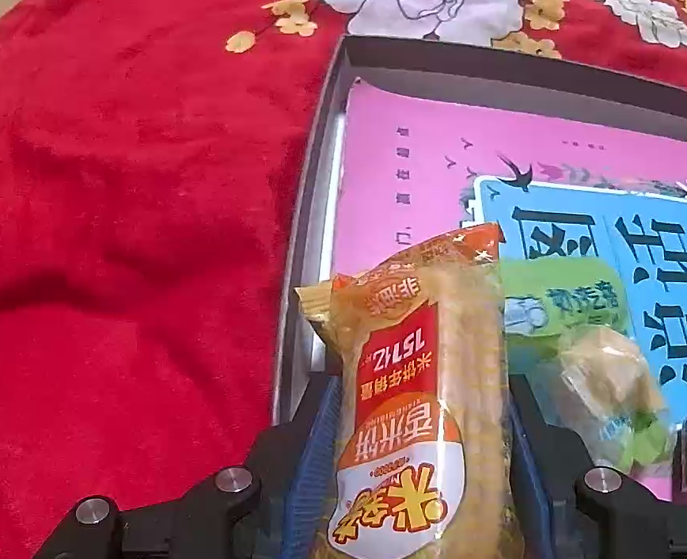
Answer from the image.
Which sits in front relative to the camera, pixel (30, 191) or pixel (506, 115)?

pixel (30, 191)

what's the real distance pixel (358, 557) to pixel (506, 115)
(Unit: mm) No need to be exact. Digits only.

210

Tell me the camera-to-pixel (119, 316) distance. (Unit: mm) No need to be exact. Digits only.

172

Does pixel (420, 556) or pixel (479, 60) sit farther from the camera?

pixel (479, 60)

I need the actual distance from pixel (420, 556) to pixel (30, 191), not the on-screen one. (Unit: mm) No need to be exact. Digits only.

209

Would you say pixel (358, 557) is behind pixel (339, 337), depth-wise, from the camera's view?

No.

